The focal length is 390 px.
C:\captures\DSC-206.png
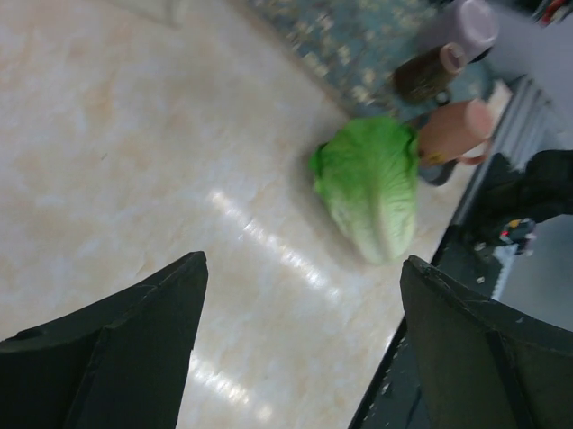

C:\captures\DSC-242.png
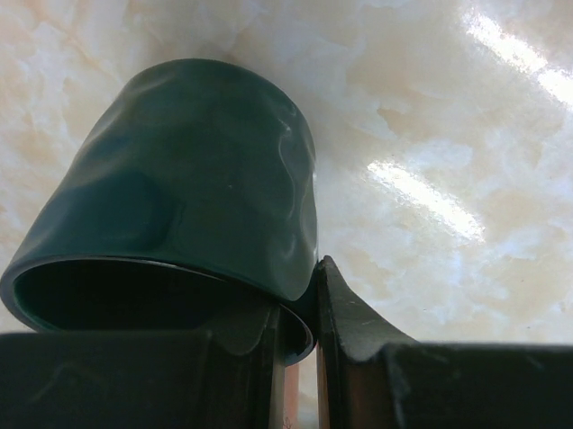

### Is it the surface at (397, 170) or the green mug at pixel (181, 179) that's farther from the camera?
the surface at (397, 170)

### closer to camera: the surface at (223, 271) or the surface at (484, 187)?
the surface at (223, 271)

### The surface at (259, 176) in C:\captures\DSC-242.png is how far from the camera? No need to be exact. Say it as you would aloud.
eleven centimetres

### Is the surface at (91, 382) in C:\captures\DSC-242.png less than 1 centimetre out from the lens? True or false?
false

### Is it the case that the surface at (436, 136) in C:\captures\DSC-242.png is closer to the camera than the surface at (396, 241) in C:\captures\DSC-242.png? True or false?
true

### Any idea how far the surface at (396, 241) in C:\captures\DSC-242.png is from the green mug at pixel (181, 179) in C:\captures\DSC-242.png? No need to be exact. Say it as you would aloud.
twelve centimetres

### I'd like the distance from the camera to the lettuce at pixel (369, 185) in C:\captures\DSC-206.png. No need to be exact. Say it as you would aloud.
forty-four centimetres

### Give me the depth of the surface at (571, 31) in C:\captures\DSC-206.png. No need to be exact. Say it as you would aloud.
sixty-five centimetres

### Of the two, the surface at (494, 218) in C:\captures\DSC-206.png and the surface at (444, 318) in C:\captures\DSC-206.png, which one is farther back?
the surface at (494, 218) in C:\captures\DSC-206.png

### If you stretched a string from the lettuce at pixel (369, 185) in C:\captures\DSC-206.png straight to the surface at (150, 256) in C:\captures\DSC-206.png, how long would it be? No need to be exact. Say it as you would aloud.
twenty-five centimetres

